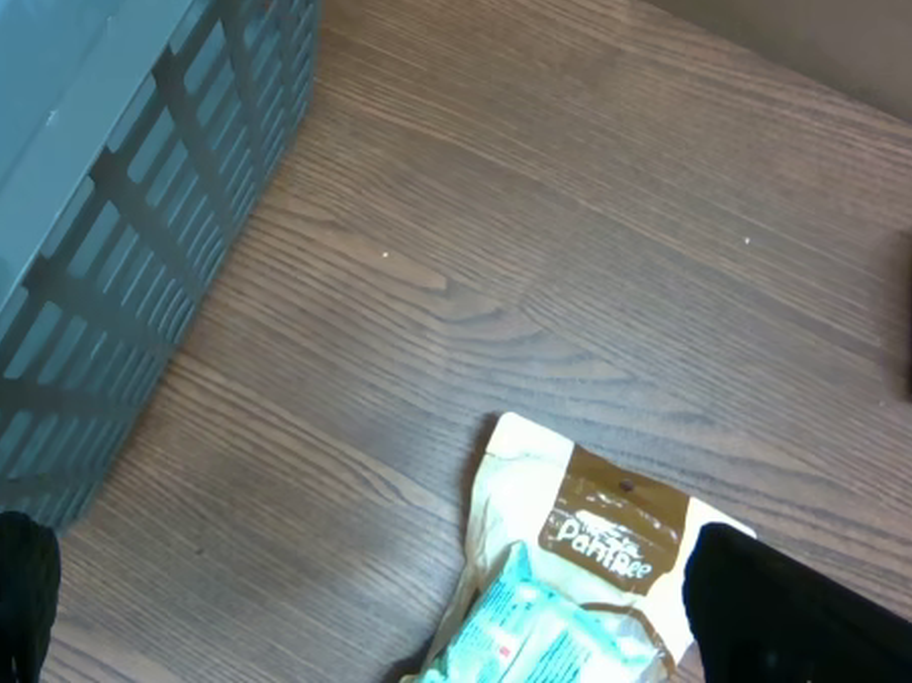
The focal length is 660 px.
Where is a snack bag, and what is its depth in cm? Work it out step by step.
Position in the image: (585, 530)
Edges: (466, 547), (686, 650)
Apparent size = √((686 − 466)² + (650 − 547)²) = 243 px
Real size ≈ 12.8 cm
Depth = focal length × real size / apparent size = 660 × 12.8 / 243 = 34.8 cm
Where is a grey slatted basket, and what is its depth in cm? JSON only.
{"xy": [9, 118], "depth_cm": 42.0}
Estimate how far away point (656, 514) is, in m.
0.354
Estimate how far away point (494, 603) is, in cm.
33.9
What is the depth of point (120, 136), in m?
0.185
